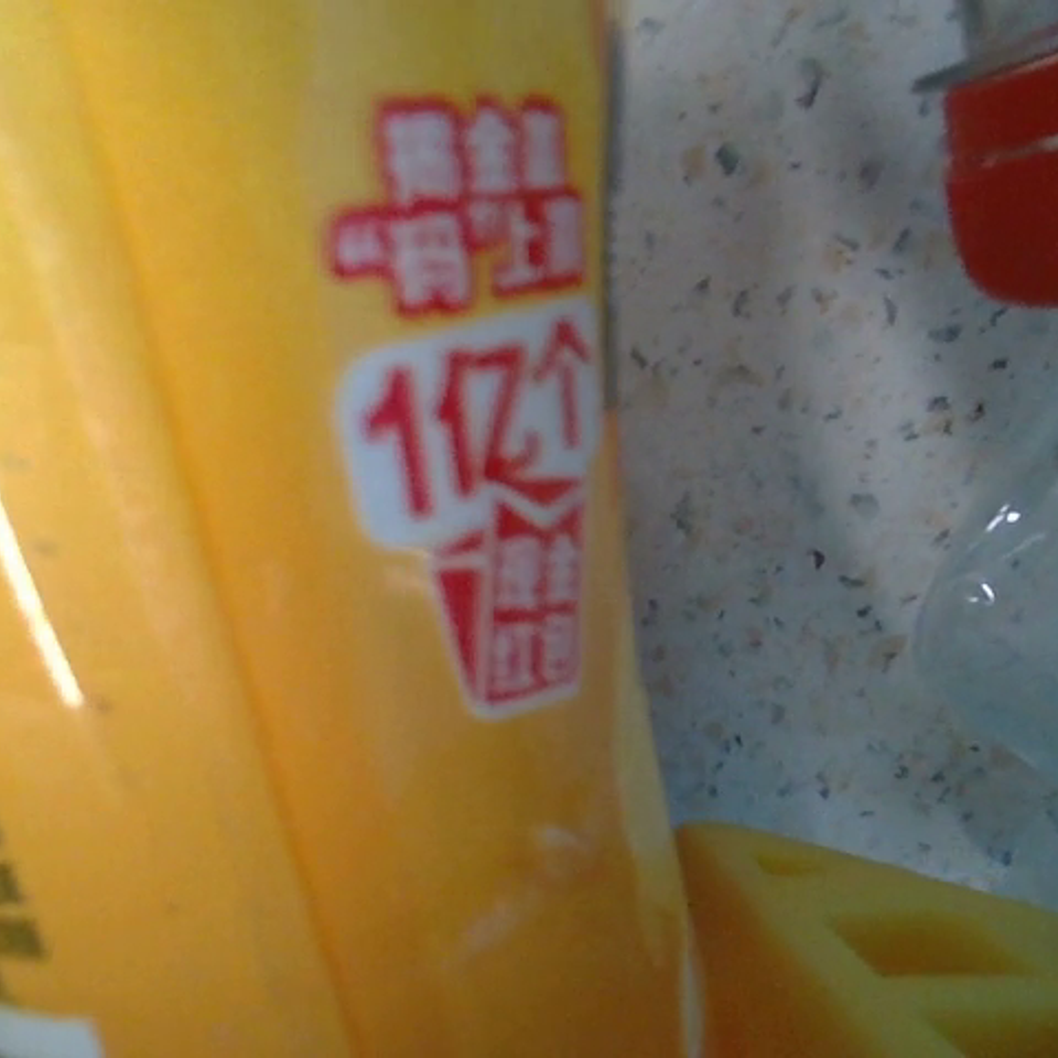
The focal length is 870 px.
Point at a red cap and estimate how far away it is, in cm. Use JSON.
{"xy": [1034, 186], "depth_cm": 5.9}
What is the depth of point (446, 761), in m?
0.05
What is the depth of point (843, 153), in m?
0.09
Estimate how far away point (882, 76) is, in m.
0.09
